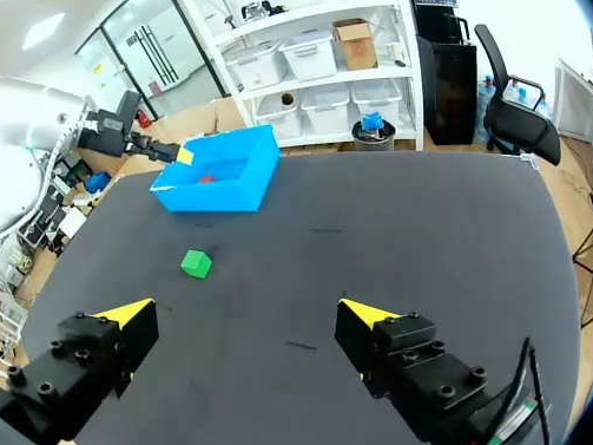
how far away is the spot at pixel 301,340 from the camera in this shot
259 mm

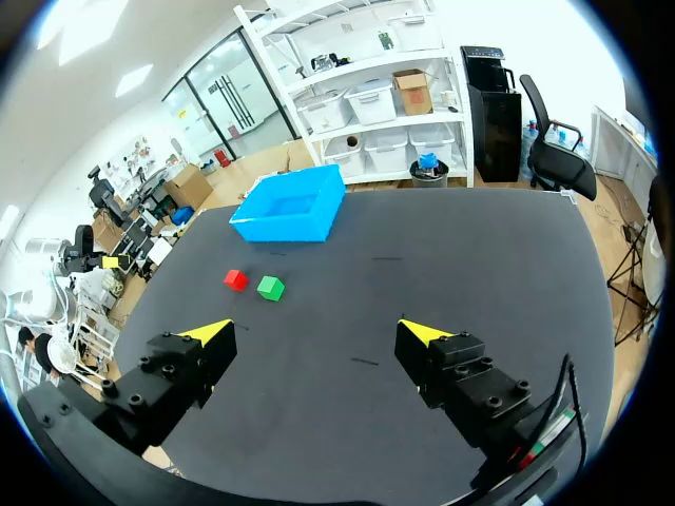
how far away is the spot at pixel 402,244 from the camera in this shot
346 mm

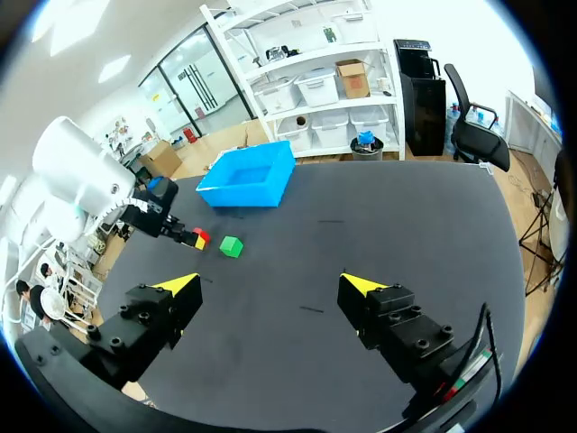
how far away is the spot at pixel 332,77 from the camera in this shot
998 mm

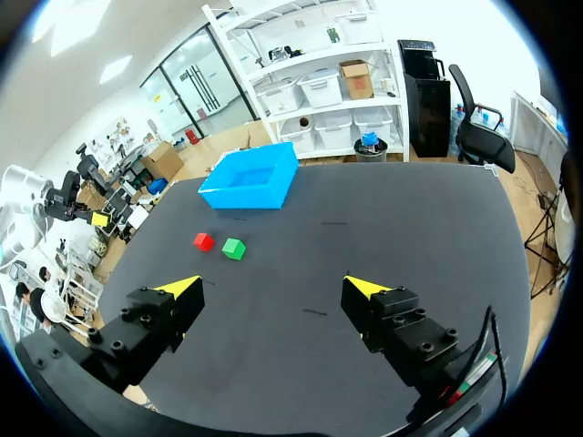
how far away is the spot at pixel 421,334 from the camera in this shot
45 mm

